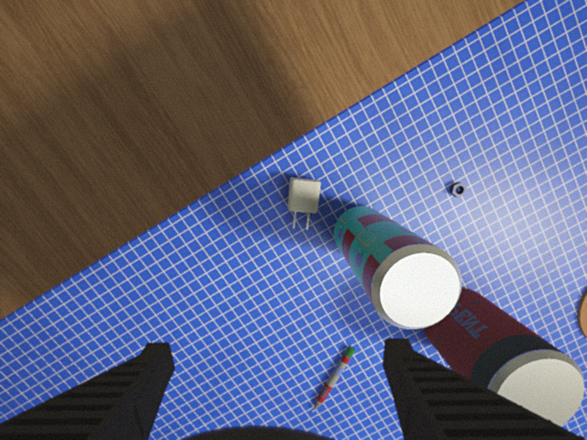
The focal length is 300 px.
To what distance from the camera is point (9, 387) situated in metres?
0.321

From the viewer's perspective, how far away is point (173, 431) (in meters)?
0.342

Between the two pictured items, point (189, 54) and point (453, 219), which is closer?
point (453, 219)

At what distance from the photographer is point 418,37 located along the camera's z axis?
107.5 cm

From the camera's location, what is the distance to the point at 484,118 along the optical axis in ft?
0.919

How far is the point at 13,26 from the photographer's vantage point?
1.017 meters

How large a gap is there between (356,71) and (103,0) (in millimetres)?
903

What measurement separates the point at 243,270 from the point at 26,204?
1299mm

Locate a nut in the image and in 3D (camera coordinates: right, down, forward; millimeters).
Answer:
(460,192), at (164, -27, 291)

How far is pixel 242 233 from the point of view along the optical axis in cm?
29.5

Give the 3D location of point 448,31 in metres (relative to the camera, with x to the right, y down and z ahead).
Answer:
(0.562, -0.681, 1.075)

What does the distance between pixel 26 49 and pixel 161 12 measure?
19.31 inches

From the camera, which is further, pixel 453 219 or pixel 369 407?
pixel 369 407

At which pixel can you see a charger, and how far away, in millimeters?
(304, 196), 265 millimeters

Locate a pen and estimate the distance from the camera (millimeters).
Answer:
(334,377), 325 millimeters

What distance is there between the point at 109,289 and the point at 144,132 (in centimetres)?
97.1

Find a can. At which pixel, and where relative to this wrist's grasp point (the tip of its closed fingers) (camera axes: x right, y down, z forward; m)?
(398, 269), offset (0.064, -0.025, 0.049)

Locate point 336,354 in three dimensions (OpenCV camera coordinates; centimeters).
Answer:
(4.7, 14.8, 32.9)

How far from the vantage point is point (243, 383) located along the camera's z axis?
332mm

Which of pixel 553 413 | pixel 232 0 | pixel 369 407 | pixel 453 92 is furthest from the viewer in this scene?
pixel 232 0

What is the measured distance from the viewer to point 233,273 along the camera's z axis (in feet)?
0.996
